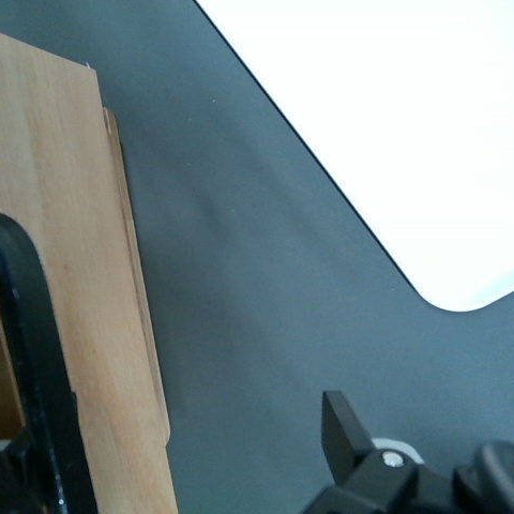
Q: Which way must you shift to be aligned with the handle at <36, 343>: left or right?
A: left
